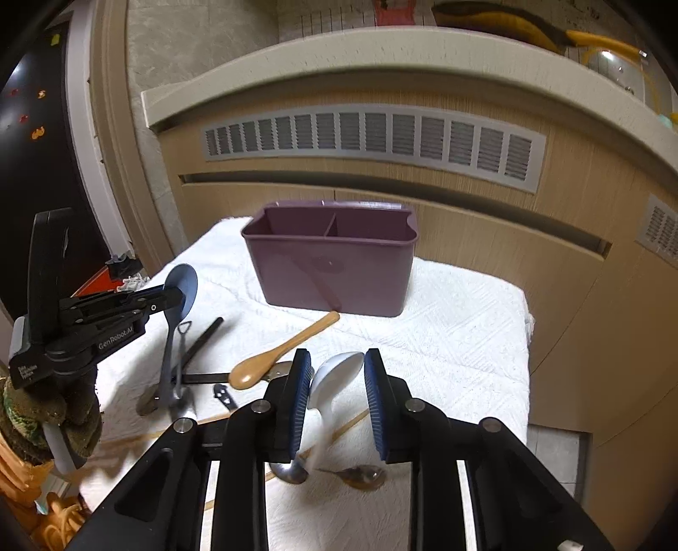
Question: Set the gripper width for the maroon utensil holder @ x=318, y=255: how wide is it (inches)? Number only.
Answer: 6.9

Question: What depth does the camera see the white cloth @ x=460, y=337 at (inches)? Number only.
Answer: 10.7

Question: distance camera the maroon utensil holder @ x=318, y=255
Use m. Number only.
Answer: 0.261

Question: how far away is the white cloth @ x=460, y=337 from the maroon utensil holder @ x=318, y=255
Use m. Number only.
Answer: 0.182

